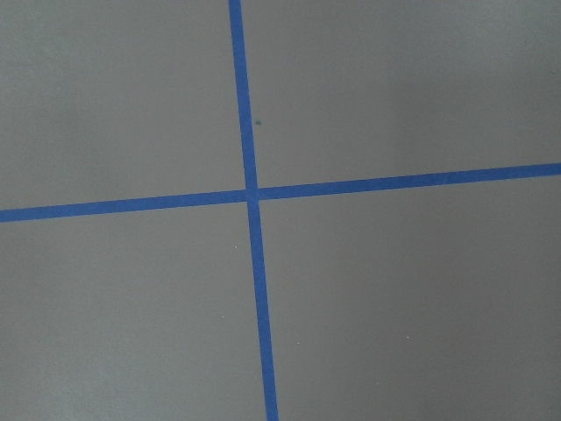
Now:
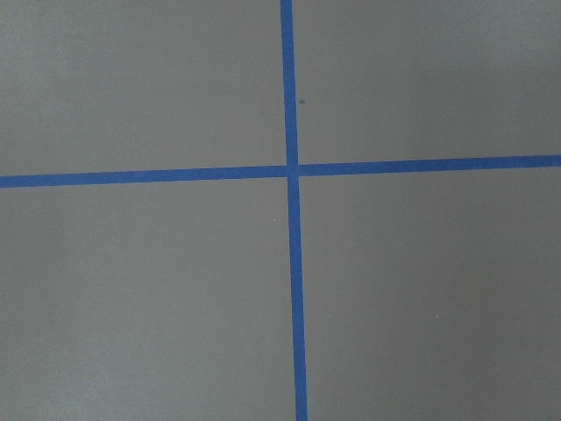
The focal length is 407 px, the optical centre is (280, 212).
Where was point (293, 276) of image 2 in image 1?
[258, 304]
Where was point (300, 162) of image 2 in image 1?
[259, 186]
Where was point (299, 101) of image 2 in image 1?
[255, 122]
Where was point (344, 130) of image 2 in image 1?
[304, 150]
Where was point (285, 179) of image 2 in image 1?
[245, 204]
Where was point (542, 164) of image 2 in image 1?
[508, 176]
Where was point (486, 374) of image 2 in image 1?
[460, 394]
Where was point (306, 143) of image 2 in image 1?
[265, 165]
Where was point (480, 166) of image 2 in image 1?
[445, 181]
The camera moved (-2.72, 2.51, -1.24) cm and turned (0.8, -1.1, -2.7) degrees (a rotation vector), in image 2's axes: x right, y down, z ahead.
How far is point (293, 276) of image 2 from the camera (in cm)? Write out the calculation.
Same point in image 1: (258, 304)
Lens distortion: small
Without the rotation = (258, 304) rotated by (-0.8, 1.1, 2.7) degrees = (261, 309)
Shift in y = 309 - 276 = 33 px
Pixels from centre = 309 - 212 = 97 px
Depth = (focal length * move down - pixels from centre * move ahead) / shift = (407 * 2.51 - 97 * (-1.24)) / 33 = (1021.57 - (-120.28)) / 33 = 1141.85 / 33 = 34.6 cm
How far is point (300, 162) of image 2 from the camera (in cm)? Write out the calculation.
Same point in image 1: (259, 186)
Lens distortion: small
Without the rotation = (259, 186) rotated by (-0.8, 1.1, 2.7) degrees = (268, 191)
Shift in x = 268 - 300 = -32 px
Pixels from centre = 268 - 280 = -12 px
Depth = (focal length * move right - pixels from centre * move ahead) / shift = (407 * (-2.72) - (-12) * (-1.24)) / (-32) = (-1107.04 - 14.88) / (-32) = -1121.92 / (-32) = 35.1 cm
